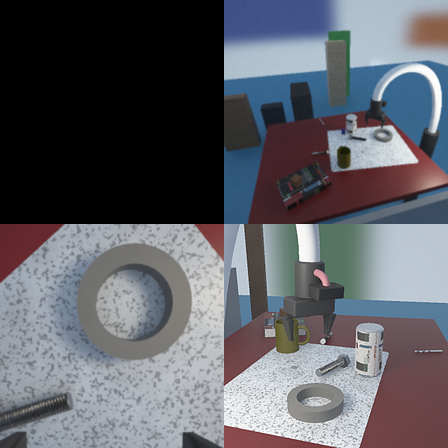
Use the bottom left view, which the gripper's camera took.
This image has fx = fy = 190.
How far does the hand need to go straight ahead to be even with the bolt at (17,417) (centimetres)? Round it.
Approx. 9cm

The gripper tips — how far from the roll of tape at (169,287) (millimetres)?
Approx. 152mm

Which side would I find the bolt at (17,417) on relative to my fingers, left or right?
Left

